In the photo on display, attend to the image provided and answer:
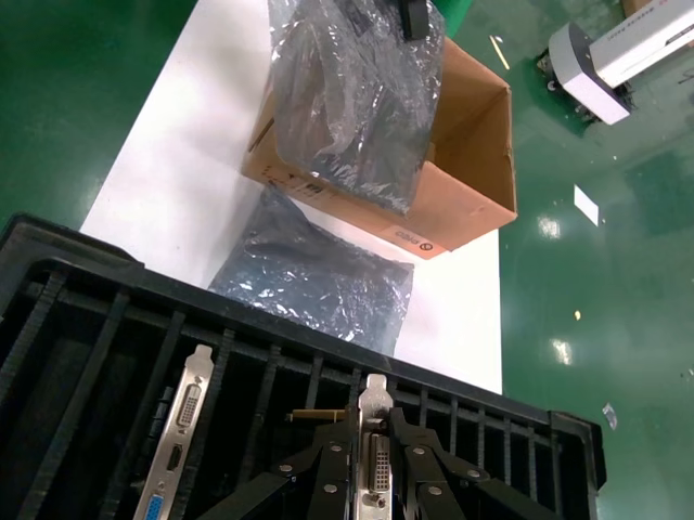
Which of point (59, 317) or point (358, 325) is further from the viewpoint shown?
point (358, 325)

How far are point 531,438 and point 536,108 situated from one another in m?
2.801

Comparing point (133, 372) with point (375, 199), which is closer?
point (375, 199)

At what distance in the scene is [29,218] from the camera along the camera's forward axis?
0.253 m

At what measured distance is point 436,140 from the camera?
735 mm

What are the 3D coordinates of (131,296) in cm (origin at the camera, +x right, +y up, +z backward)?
(-15.0, -2.3, -29.2)

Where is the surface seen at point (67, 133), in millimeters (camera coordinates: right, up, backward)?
(-731, 335, -1091)

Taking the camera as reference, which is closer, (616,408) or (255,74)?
(255,74)

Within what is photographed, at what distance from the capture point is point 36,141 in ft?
3.411

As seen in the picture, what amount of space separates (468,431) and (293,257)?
0.269 meters

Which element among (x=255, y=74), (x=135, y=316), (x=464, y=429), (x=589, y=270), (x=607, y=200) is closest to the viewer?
(x=135, y=316)

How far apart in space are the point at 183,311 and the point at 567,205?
2.712m

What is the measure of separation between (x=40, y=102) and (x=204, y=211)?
0.933 m

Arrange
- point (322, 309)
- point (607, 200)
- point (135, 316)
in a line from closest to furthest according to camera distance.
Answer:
point (135, 316) → point (322, 309) → point (607, 200)

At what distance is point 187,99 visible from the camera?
52.0 cm

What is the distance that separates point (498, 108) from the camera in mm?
637

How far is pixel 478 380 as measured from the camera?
0.633 meters

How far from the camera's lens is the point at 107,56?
1229 millimetres

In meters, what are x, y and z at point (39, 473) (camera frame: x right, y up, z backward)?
(-0.175, -0.120, -0.238)

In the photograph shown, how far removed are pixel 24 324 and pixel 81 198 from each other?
3.133 feet

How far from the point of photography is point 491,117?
643 millimetres

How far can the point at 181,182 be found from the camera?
48.1 centimetres

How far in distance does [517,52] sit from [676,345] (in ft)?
7.339
